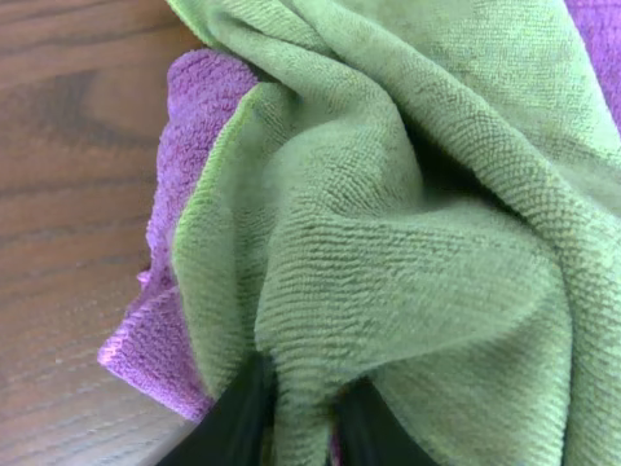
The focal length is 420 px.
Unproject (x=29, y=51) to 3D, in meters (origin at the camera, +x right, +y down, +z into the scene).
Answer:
(-0.132, -0.085, 0.191)

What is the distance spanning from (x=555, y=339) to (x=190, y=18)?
189 millimetres

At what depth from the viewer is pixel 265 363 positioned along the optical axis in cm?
8.1

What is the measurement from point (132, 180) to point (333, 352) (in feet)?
0.492

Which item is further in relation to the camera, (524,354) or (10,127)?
(10,127)

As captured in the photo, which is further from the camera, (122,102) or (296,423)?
(122,102)

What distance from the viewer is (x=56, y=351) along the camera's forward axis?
0.180 m

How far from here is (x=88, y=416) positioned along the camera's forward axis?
0.179 meters

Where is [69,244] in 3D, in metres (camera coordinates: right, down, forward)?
(-0.108, 0.005, 0.185)

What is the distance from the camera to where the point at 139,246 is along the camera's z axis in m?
0.190

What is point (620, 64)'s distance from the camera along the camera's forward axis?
0.607 feet

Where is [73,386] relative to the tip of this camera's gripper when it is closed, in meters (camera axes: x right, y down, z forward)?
(-0.101, 0.032, 0.084)

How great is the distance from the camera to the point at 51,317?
7.11 inches

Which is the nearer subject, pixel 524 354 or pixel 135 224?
pixel 524 354

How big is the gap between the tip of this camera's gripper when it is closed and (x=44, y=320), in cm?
14.2

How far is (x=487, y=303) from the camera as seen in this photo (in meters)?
0.086

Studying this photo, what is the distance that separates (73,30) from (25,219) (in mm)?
92

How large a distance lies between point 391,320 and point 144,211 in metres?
0.146

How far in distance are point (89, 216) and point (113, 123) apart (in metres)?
0.045

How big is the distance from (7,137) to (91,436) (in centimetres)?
13.8

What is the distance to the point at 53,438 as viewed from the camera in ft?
0.577

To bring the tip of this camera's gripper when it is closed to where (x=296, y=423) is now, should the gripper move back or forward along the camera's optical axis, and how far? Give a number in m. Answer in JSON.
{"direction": "back", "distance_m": 0.018}

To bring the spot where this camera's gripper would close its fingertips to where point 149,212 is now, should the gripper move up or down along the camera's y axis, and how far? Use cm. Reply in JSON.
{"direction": "up", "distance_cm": 4.4}

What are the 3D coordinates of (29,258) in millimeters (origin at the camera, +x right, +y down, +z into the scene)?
(-125, 11, 182)

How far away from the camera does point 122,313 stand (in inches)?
7.30
